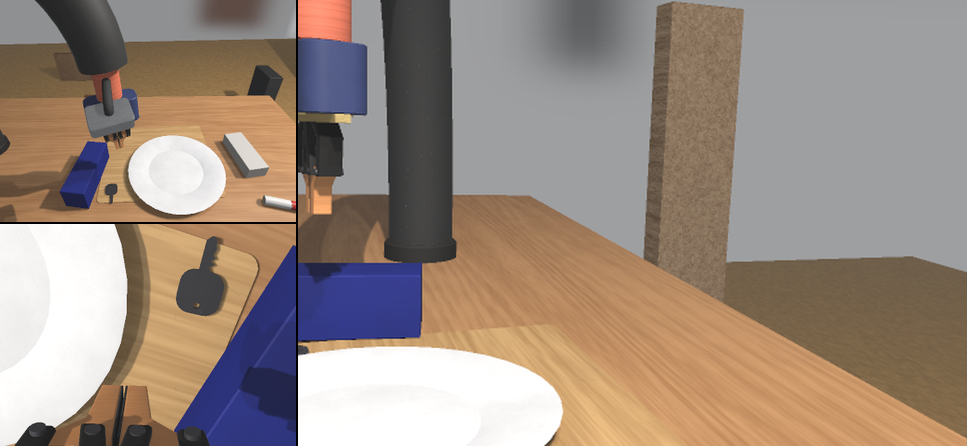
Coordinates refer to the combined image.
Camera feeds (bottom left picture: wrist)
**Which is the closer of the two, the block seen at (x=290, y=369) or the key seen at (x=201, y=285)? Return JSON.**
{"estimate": "block"}

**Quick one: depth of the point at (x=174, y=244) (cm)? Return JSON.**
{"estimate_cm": 22.6}

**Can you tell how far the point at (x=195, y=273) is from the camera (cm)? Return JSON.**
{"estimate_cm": 22.8}

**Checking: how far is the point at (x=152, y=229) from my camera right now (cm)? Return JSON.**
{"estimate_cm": 22.4}

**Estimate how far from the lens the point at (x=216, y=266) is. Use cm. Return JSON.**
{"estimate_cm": 22.9}

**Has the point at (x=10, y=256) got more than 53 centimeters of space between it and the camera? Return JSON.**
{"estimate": false}

